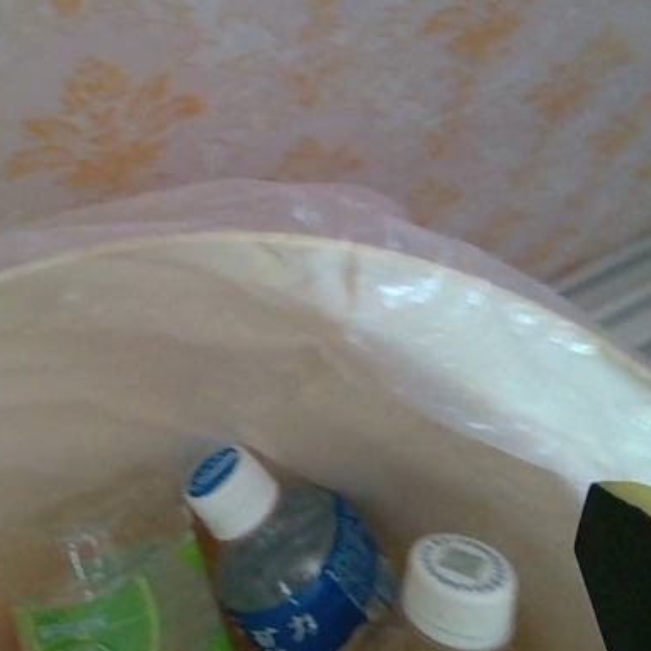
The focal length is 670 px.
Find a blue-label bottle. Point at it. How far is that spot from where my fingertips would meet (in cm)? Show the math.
Where the fingertips would meet: at (248, 517), depth ≈ 9.4 cm
Blue-label bottle: at (291, 566), depth ≈ 24.5 cm
Forward = object depth - fingertip depth = 24.5 - 9.4 = 15.1 cm
Right of the fingertips ≈ 1.8 cm
Down from the fingertips ≈ 7.4 cm
Total distance = √(forward² + right² + down²) = √(15.1² + 1.8² + 7.4²) = 16.9 cm
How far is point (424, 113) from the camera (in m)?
0.262
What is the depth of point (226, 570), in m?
0.252
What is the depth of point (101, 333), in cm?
17.3
